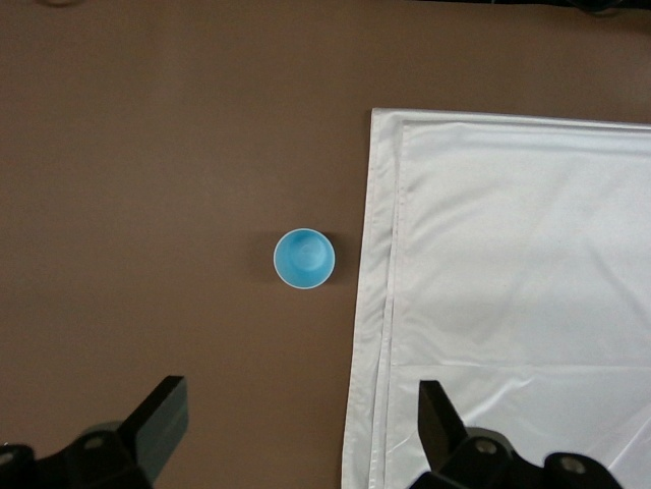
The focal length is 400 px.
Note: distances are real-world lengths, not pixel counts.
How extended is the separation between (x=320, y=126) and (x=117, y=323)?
418 millimetres

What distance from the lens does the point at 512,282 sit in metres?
0.574

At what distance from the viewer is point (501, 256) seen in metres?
0.571

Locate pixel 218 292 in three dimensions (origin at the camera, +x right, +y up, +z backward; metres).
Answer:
(-0.163, -0.065, -0.583)

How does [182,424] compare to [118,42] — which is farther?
[118,42]

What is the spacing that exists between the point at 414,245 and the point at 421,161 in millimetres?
120

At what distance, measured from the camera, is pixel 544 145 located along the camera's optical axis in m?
0.558

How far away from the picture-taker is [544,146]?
55.9 centimetres

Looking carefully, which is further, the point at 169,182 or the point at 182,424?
the point at 169,182

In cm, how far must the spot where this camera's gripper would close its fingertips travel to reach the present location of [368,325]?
42.6

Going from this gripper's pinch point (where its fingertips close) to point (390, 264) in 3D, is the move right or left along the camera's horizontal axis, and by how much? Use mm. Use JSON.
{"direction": "right", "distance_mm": 99}

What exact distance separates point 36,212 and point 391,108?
1.770 ft

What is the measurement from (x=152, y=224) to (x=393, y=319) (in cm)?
38.0

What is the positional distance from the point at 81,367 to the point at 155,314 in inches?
5.52

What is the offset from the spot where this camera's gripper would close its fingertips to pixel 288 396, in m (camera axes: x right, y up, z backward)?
(-0.050, -0.160, -0.428)

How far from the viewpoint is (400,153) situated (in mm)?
562

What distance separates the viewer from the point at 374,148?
563mm

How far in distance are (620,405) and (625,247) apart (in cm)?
23.8

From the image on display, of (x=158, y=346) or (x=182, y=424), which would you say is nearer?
(x=182, y=424)

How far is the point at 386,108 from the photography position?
1.830 ft

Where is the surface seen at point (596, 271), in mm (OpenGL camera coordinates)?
(391, -33, -571)

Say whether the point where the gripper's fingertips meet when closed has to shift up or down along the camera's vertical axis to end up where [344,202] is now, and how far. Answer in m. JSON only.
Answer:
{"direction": "up", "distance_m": 0.130}

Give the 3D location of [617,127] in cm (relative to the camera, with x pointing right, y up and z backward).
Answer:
(41.2, 17.2, -55.6)

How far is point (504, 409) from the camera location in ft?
1.926

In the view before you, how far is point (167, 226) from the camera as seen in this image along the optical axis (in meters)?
0.577
